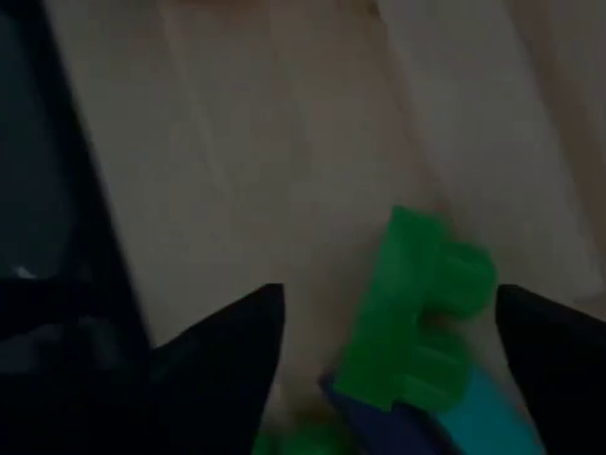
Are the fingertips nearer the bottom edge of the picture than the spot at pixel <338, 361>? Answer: no
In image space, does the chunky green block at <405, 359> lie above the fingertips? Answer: no
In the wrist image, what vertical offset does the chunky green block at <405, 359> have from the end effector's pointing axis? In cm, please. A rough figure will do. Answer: 3 down
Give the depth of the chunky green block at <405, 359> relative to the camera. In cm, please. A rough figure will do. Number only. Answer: 13
